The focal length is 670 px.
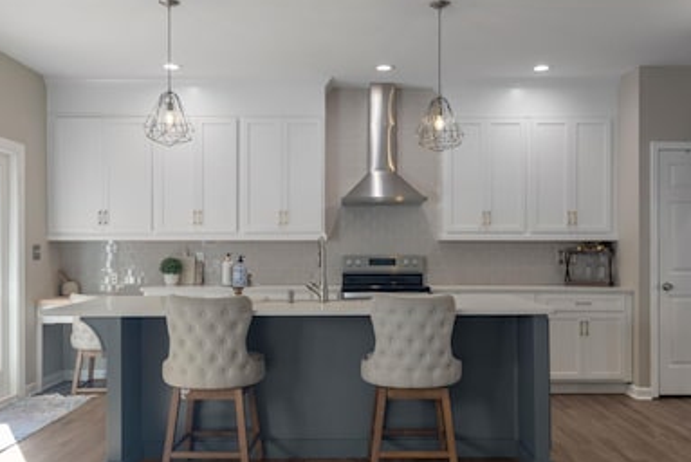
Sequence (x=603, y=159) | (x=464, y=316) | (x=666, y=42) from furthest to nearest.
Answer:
(x=603, y=159) → (x=666, y=42) → (x=464, y=316)

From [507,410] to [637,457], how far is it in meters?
0.81

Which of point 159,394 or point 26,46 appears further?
point 26,46

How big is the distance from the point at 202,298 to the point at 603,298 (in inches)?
142

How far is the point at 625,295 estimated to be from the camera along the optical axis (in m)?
5.54

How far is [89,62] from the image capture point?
5.37m

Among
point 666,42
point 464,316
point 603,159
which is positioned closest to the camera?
point 464,316

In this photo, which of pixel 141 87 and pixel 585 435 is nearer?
pixel 585 435

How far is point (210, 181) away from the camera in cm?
592

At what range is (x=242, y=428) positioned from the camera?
11.1 ft

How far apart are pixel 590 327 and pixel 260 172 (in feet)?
10.1

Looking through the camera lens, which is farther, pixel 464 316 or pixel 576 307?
pixel 576 307

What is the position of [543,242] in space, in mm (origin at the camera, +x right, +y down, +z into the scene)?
(1819, 111, 6180)

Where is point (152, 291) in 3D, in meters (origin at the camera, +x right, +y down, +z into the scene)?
(-1.60, 0.50, 5.57)

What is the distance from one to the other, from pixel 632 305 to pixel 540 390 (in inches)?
94.7

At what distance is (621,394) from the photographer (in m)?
5.60

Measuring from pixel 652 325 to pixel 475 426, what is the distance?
2337 mm

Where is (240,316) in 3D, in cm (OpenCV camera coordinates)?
(-52, 43, 335)

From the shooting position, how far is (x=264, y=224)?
5914 millimetres

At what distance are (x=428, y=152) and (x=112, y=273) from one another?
310cm

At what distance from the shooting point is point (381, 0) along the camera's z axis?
3993mm

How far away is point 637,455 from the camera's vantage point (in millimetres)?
3910

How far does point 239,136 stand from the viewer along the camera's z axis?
5.93 metres
